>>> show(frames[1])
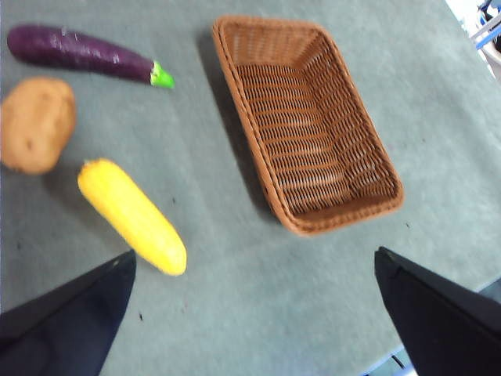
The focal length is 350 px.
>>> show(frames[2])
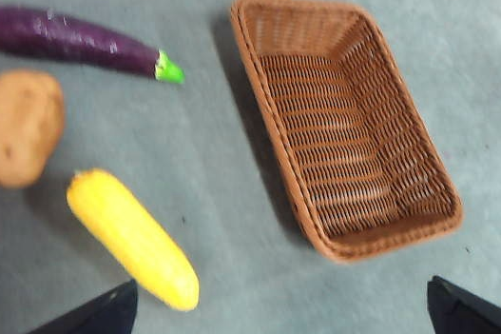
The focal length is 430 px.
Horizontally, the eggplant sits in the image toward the left.
